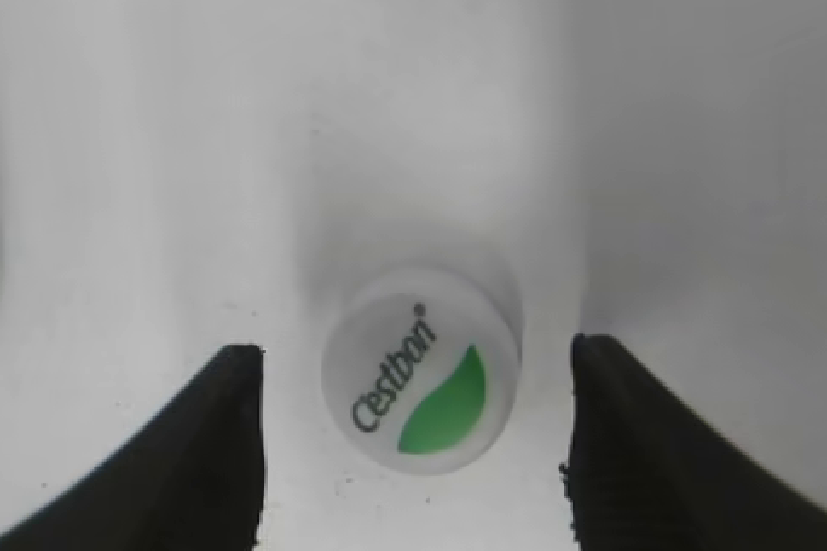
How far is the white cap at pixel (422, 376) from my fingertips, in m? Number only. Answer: 0.008
